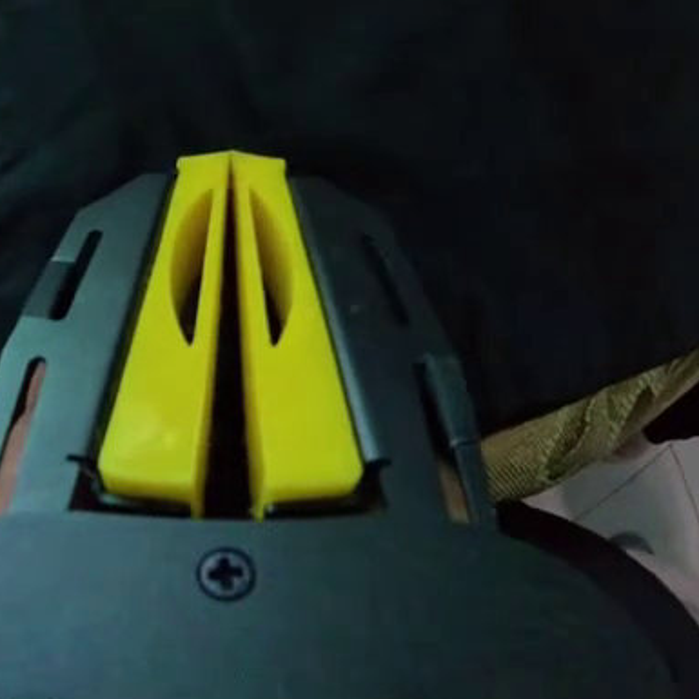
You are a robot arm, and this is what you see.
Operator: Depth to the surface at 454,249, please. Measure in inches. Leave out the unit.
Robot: 7.7
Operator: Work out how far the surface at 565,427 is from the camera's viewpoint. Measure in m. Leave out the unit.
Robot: 0.210
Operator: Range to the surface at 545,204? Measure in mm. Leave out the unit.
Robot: 203
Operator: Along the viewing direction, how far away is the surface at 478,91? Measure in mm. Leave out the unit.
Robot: 211
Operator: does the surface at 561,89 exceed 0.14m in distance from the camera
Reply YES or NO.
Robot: YES
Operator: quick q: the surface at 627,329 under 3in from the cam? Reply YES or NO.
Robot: NO
